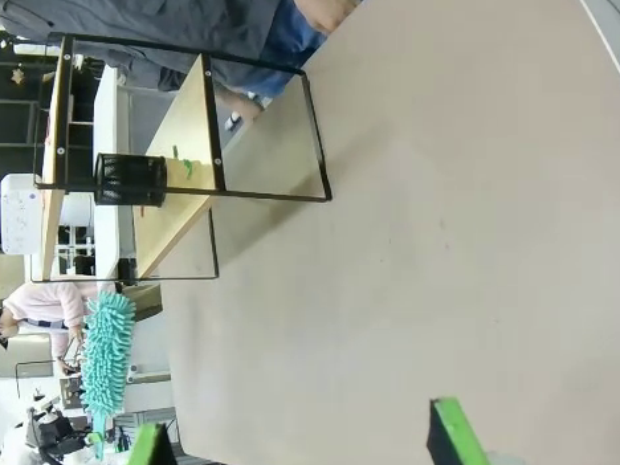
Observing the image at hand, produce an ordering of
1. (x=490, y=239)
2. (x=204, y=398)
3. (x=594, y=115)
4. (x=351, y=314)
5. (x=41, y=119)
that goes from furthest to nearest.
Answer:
(x=41, y=119) > (x=204, y=398) > (x=351, y=314) > (x=490, y=239) > (x=594, y=115)

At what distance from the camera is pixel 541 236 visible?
0.369 m

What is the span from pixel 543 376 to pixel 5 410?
642.9 cm

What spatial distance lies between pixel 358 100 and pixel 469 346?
323 millimetres

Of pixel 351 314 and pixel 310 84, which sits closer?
pixel 351 314

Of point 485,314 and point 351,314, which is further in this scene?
point 351,314

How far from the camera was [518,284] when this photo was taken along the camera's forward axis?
38.6 centimetres

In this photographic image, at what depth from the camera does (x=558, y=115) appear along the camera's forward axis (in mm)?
353

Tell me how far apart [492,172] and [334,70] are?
0.958 ft

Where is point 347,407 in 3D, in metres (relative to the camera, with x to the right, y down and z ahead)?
(0.050, 0.223, 0.578)

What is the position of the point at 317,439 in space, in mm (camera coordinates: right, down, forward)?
(12, 292, 630)

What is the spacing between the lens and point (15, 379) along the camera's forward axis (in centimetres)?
507.3

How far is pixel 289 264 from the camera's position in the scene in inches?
27.80

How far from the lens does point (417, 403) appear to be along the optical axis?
47.9cm

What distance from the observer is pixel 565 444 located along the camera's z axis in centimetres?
33.0

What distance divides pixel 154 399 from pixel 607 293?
3665 millimetres

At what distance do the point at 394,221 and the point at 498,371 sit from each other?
201mm

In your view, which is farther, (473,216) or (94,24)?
(94,24)

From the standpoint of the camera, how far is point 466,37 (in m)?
0.433

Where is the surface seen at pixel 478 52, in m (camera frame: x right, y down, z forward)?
(0.164, -0.176, 0.420)

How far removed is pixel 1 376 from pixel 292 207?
608.8 centimetres

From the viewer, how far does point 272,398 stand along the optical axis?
2.425ft

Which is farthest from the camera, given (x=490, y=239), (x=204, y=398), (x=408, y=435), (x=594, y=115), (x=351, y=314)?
(x=204, y=398)
